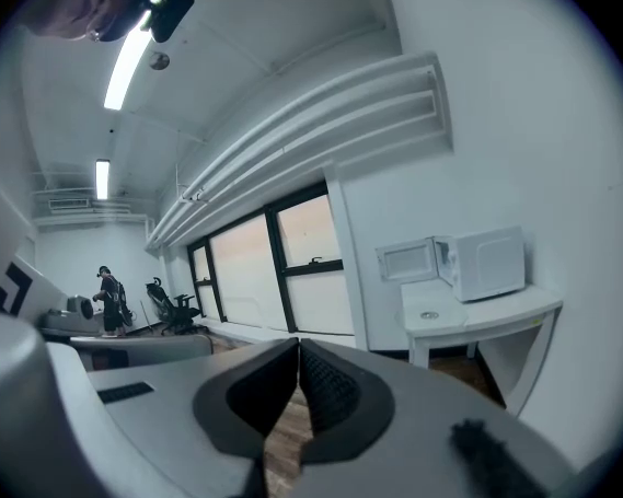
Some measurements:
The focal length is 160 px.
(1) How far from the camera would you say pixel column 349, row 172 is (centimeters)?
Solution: approximately 130 cm
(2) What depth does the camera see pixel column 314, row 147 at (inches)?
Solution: approximately 55 in
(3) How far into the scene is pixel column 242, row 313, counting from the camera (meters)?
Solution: approximately 2.49 m
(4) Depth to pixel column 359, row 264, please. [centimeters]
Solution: approximately 130 cm
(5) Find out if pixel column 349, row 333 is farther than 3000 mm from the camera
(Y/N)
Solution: N
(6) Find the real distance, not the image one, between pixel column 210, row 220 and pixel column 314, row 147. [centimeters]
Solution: approximately 190 cm
